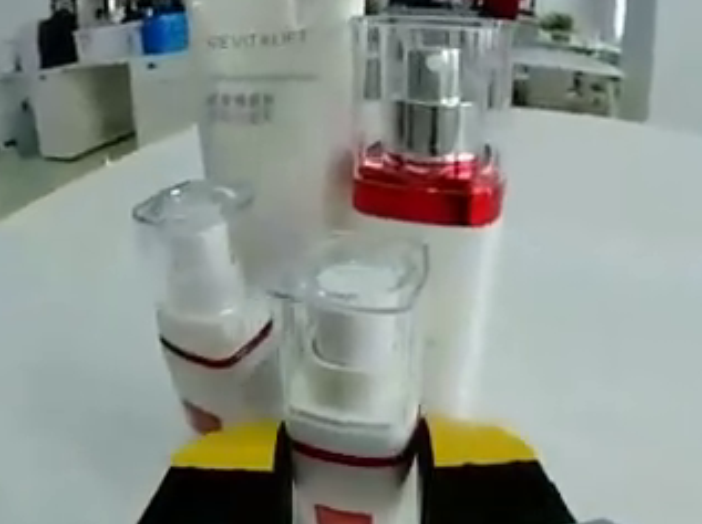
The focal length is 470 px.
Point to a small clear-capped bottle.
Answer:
(202, 317)

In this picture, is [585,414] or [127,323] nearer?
[585,414]

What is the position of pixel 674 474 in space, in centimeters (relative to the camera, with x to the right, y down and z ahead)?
(14.3, 9.9, 15.7)

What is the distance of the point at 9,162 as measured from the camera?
126.25 inches

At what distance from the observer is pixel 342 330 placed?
3.31 inches

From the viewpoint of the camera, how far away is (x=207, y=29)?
118mm

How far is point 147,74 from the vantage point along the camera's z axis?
249.6 cm

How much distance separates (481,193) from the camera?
0.343 feet

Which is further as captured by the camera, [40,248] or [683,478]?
[40,248]

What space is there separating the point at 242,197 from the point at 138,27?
10.637 feet

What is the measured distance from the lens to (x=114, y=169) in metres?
0.535

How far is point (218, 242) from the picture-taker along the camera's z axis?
0.120 meters

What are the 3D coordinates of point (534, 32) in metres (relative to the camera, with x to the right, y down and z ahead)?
(1.356, -1.662, 2.940)

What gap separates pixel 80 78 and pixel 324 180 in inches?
144.11

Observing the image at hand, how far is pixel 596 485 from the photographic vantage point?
0.531ft

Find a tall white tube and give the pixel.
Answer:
(277, 65)

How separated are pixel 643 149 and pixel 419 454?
703 millimetres

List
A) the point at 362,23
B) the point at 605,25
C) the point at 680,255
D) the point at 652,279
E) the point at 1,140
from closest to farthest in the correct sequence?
the point at 362,23, the point at 652,279, the point at 680,255, the point at 1,140, the point at 605,25
